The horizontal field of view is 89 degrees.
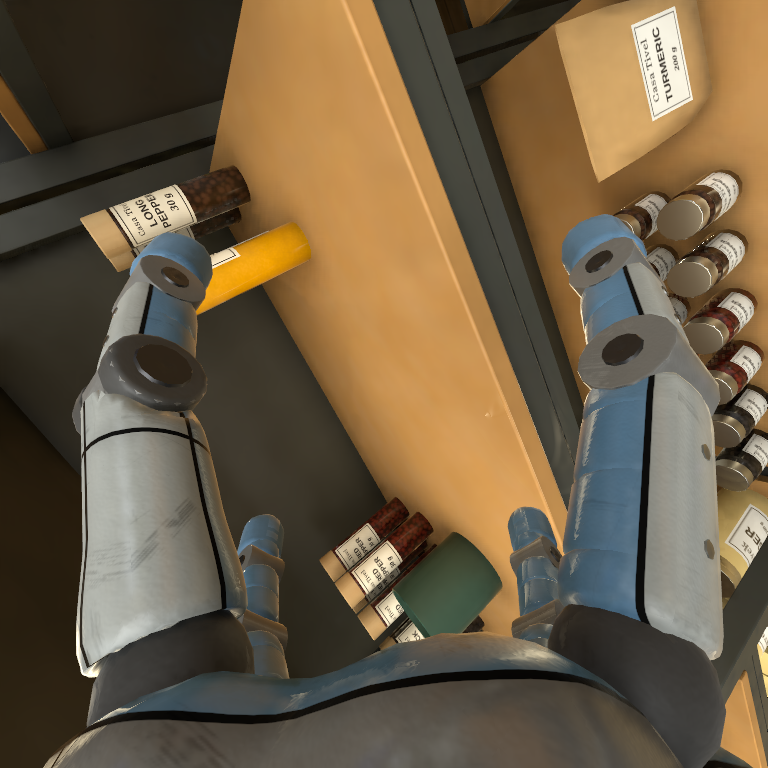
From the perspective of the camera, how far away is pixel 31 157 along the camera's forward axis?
0.377m

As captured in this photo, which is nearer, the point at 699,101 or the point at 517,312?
the point at 517,312

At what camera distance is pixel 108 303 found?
0.432 m

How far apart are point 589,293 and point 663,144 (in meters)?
0.608

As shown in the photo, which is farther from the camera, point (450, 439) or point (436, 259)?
point (450, 439)

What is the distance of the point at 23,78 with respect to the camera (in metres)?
0.290

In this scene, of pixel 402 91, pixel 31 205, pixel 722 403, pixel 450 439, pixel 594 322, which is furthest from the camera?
pixel 722 403

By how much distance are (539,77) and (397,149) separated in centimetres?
56.4

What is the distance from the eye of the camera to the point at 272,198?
1.078 ft

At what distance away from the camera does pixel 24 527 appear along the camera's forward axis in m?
0.291

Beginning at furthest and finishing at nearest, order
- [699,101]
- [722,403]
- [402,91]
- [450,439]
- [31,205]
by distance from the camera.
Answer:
[722,403], [699,101], [31,205], [450,439], [402,91]

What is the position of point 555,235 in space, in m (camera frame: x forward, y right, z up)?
(0.687, 0.306, 0.265)

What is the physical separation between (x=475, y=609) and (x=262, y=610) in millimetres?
342

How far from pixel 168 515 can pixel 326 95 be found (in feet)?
0.747

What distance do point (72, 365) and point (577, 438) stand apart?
503mm

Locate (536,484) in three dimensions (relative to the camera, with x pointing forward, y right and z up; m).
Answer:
(0.247, 0.098, -0.064)

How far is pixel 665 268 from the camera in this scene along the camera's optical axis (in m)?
0.538

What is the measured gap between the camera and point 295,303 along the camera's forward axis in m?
0.438

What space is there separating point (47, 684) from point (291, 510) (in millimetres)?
338

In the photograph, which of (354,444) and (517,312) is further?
(354,444)

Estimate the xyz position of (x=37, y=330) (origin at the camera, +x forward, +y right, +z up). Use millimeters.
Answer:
(406, -365, 56)

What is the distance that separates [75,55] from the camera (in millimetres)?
401

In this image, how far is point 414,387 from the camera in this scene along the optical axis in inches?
12.24
